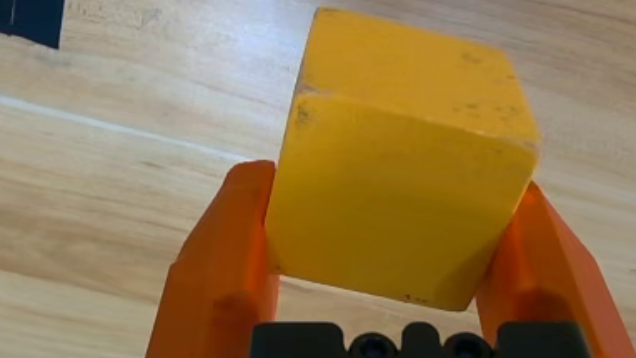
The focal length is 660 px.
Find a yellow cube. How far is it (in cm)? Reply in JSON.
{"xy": [410, 150], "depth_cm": 11.1}
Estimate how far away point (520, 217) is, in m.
0.120
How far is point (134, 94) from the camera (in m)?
0.281
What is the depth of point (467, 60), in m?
0.130
